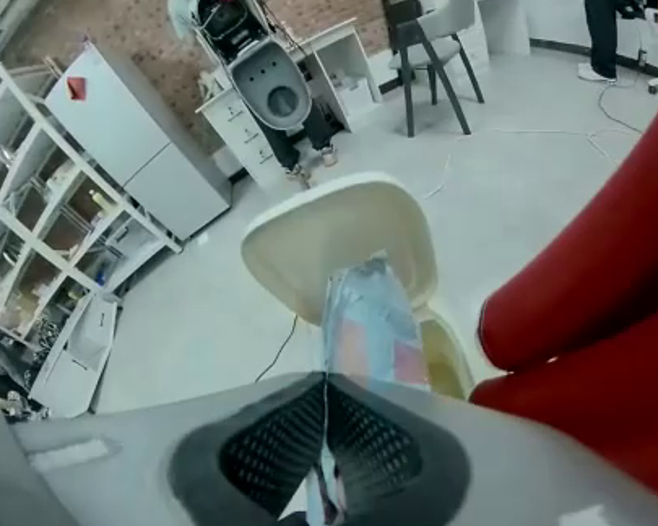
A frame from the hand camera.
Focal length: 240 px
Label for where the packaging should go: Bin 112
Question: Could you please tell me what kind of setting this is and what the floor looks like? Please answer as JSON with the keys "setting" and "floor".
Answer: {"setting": "indoor room with a fridge, shelves and a desk", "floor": "pale grey and smooth"}

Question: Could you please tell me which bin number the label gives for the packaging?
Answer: Bin 112

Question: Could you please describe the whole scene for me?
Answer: A gripper with dark, textured fingers holds a crumpled, light blue piece of packaging over a cream-coloured bin with its lid open. Two red, sleeve-like shapes come in from the right. Behind them is a room with a pale floor, a white fridge, white shelves, a desk with drawers, a grey chair and people partly in view.

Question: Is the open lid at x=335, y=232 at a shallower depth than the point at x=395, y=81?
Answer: yes

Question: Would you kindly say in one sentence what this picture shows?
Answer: A gripper is holding a crumpled, light blue piece of packaging above an open cream-coloured bin in a room with a fridge, shelves and a desk.

